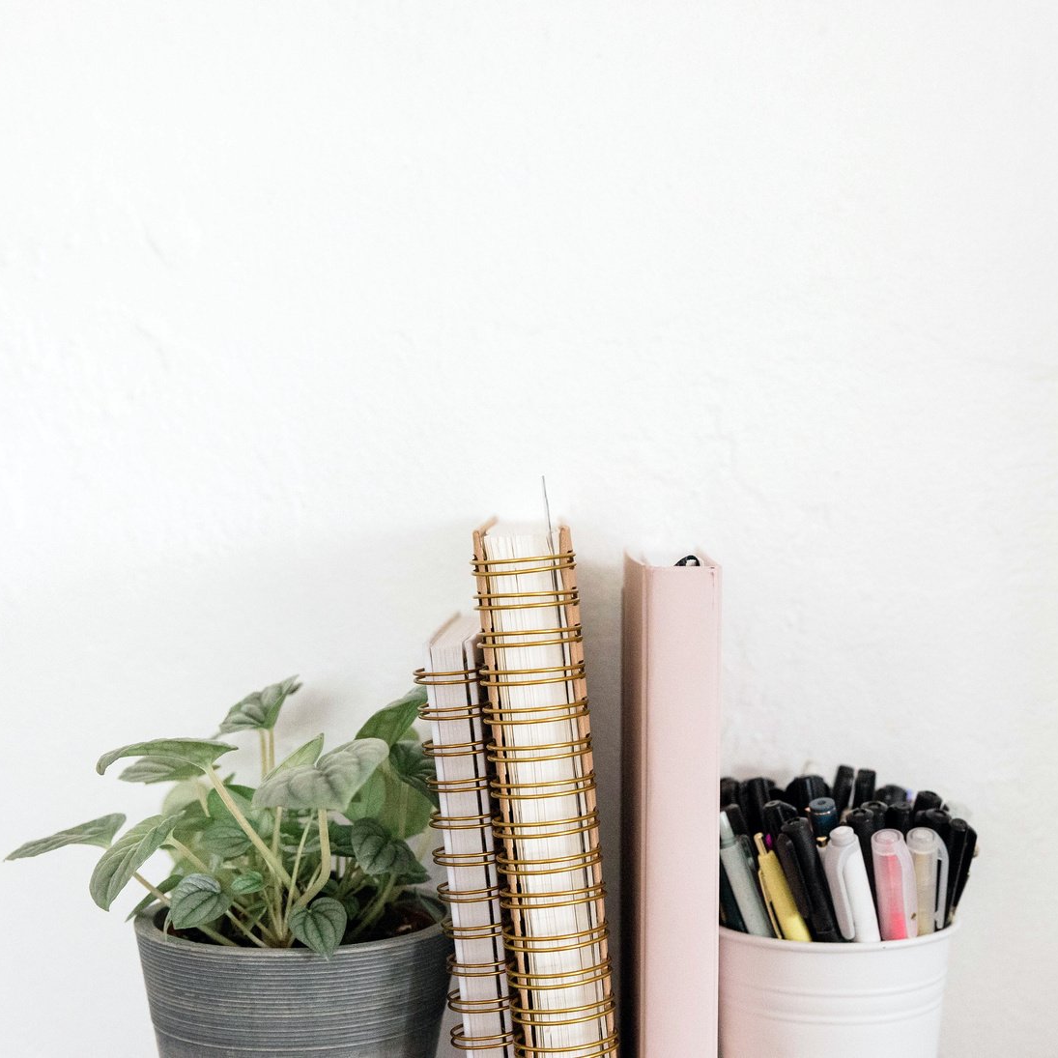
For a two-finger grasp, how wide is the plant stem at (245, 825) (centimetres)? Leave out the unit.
0.4

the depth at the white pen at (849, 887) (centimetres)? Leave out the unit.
66.1

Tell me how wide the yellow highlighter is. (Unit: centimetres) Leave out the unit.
1.2

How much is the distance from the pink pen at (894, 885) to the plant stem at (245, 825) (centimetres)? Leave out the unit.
27.5

